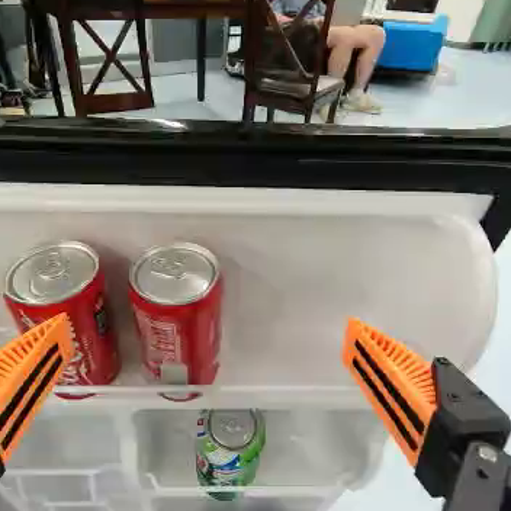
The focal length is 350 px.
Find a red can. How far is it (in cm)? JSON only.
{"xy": [176, 283], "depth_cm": 19.8}
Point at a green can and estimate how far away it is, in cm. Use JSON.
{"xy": [231, 436], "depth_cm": 30.9}
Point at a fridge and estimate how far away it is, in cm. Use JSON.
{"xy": [328, 222], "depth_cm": 21.5}
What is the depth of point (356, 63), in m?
2.648
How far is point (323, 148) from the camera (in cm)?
19.0
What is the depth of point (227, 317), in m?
0.258
